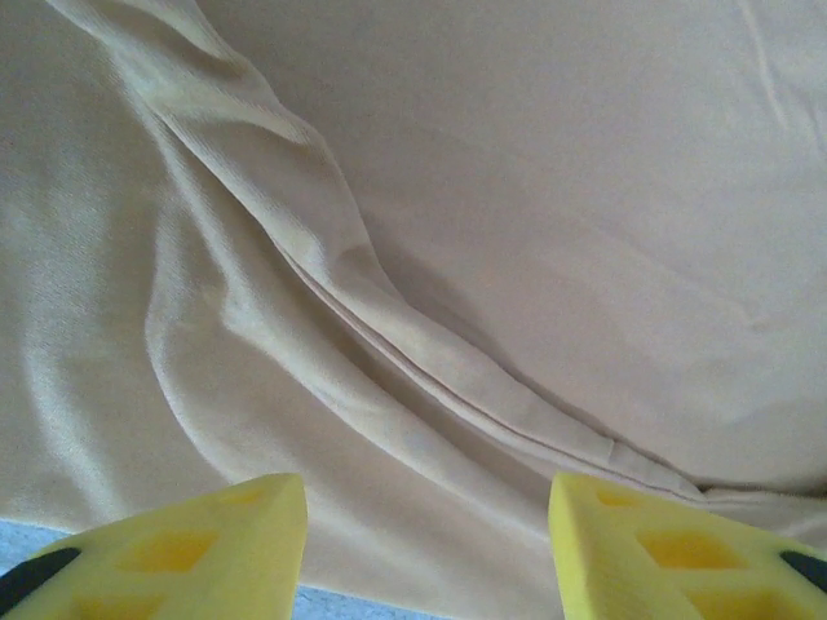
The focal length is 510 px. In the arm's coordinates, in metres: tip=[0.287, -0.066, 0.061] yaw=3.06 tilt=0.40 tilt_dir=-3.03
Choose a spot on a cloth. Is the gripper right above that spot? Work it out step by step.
Cloth: pixel (538, 261)
Where the gripper would land: (356, 379)
Error right in the picture ~ 0.054 m
Error up in the picture ~ 0.027 m
Picture right, in the arm's axes = (cos(yaw), sin(yaw)) = (cos(3.06), sin(3.06)) = (-0.997, 0.082)
Picture up, in the arm's axes = (-sin(yaw), cos(yaw)) = (-0.082, -0.997)
Move = error right * picture right + error up * picture up = 0.054 * (-0.997, 0.082) + 0.027 * (-0.082, -0.997) = (-0.056, -0.022) m
New position = tip + move = (0.287, -0.066) + (-0.056, -0.022) = (0.231, -0.088) m
Length of the move = sqrt((-0.056)**2 + (-0.022)**2) = 0.060 m
Lined up (within 0.02 m)? 0.060 >= 0.02, so no
